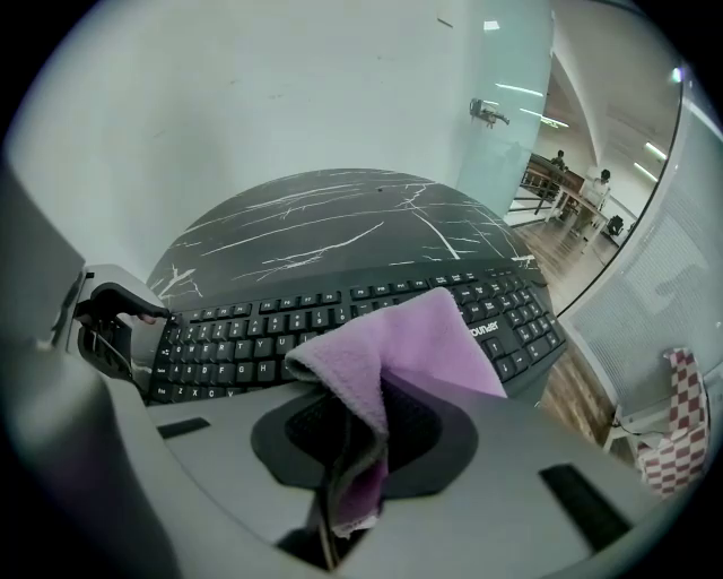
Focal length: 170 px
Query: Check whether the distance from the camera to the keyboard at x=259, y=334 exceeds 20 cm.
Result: No
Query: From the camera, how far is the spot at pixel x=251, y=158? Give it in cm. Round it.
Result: The spot at pixel x=251, y=158 is at a depth of 42 cm.
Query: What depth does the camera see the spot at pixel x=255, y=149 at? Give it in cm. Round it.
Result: From the viewpoint of this photo, the spot at pixel x=255, y=149 is 40 cm away.
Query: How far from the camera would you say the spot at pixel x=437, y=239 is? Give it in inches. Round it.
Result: Relative to the camera, the spot at pixel x=437, y=239 sits at a depth of 10 in.
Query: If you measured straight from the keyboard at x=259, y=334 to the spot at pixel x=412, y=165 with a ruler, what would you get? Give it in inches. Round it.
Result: distance from the keyboard at x=259, y=334 to the spot at pixel x=412, y=165 is roughly 34 in
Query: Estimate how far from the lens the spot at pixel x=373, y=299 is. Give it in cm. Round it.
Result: In camera coordinates, the spot at pixel x=373, y=299 has a depth of 15 cm.
